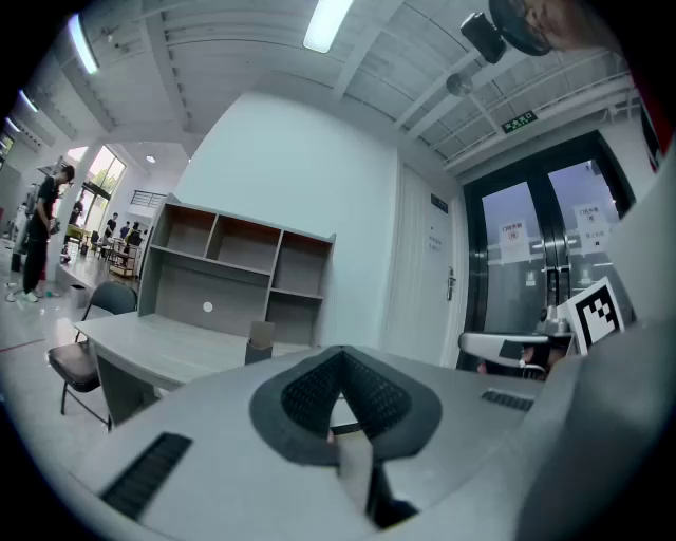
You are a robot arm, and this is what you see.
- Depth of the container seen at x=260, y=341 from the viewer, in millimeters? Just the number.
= 477
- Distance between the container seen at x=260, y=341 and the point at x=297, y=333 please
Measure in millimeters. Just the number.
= 328
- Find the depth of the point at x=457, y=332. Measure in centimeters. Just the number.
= 138.0
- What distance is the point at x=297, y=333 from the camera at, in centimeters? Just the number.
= 78.9
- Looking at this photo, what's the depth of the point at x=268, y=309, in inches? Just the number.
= 29.3
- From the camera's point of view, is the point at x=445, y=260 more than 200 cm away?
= No
